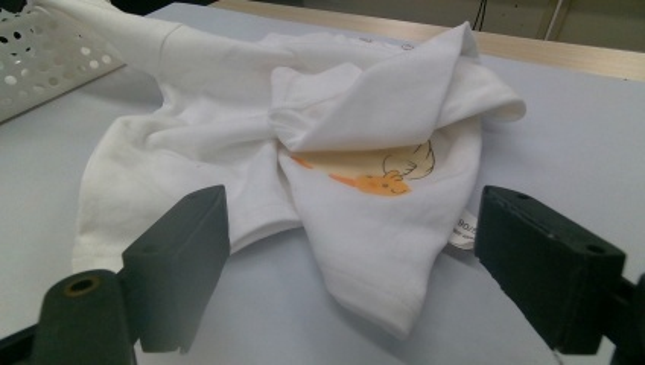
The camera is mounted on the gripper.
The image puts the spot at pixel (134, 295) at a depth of 2.6 in.
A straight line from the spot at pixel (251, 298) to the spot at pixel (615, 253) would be 5.4 in long.
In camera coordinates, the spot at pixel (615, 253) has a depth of 2.5 in.
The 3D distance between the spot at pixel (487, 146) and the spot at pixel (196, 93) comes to 8.9 in.
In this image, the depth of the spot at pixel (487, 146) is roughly 8.4 in.
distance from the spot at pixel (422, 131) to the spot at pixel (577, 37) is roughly 53.3 in
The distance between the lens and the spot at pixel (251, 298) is 6.2 in.
